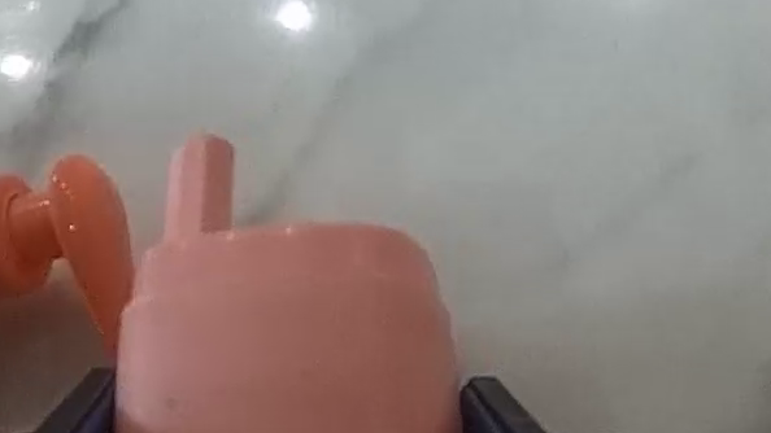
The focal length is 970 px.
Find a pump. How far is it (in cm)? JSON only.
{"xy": [287, 396], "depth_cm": 11.1}
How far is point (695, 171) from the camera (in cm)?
16.5
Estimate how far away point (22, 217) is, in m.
0.17
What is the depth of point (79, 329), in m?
0.19
